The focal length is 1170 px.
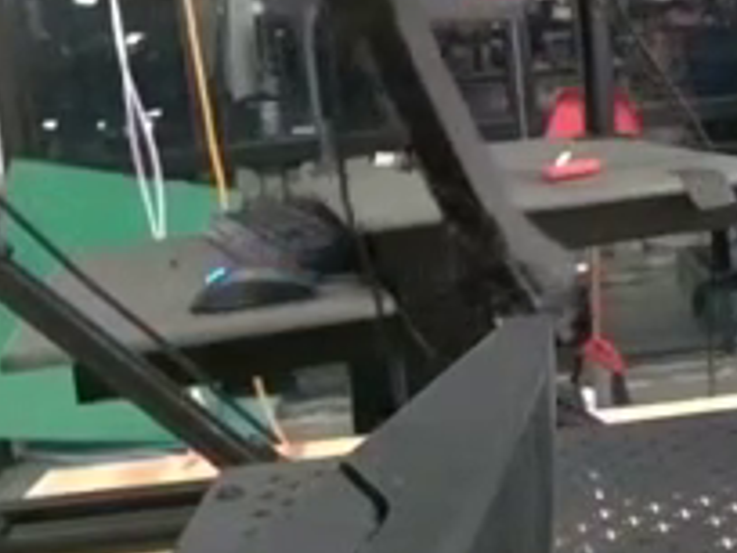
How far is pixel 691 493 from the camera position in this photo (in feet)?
1.239

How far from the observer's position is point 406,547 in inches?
2.63

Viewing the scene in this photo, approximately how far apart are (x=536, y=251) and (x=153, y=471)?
35.1 cm

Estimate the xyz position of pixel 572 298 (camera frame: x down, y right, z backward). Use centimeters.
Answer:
(1.4, 13.6, -76.9)

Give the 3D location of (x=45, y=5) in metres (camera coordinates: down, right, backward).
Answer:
(-0.835, -0.967, -3.749)

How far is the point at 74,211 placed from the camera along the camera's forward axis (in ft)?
11.693

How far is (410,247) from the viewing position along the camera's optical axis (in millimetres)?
1168

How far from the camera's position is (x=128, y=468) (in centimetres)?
95.4

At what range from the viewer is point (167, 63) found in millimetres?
3693

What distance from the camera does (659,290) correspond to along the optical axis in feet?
12.004

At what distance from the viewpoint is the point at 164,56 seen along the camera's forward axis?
12.113 ft

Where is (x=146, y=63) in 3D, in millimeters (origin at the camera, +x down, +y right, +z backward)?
(-655, -658, -3705)

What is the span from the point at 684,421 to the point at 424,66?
1.224 feet

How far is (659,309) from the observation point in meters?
3.664
